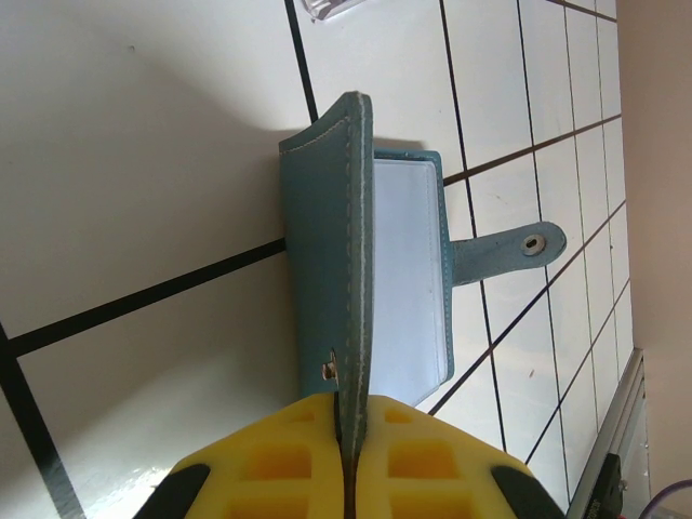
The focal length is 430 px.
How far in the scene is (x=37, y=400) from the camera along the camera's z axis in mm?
88

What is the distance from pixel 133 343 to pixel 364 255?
6.6 cm

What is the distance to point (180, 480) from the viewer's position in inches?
2.33

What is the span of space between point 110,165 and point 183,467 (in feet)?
0.229

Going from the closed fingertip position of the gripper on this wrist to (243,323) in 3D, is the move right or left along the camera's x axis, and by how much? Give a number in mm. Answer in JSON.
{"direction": "left", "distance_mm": 31}

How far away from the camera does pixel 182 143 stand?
0.361ft

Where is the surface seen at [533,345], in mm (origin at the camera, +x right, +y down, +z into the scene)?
(131, 58, 294)

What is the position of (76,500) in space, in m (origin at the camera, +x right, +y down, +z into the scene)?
(-0.059, 0.052, 0.093)

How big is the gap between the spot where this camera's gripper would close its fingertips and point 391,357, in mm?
66

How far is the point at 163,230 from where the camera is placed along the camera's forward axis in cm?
10.7

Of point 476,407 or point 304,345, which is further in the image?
point 476,407

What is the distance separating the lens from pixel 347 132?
75 mm

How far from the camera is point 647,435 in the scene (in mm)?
643

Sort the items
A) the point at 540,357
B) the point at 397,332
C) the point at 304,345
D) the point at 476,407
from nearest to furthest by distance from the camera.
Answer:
the point at 304,345, the point at 397,332, the point at 476,407, the point at 540,357

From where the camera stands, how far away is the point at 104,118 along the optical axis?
0.316 ft

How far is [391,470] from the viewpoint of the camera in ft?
0.225

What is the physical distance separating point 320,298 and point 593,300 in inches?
15.71

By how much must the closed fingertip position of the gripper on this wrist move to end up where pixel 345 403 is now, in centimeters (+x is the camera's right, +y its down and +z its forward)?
(-0.1, -1.1, -2.3)

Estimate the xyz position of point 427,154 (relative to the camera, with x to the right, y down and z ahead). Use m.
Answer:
(0.034, -0.044, 0.175)

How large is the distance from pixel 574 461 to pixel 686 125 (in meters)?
0.405

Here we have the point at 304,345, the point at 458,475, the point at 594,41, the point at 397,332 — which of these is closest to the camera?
the point at 458,475

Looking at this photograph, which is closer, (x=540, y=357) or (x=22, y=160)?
(x=22, y=160)

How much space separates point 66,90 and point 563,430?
0.394m

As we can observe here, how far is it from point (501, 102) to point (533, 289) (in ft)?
0.414

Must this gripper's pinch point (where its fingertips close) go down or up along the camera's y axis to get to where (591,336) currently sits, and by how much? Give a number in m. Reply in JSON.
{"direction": "down", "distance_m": 0.038}

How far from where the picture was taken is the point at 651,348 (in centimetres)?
59.9

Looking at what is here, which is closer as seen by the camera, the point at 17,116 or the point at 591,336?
the point at 17,116
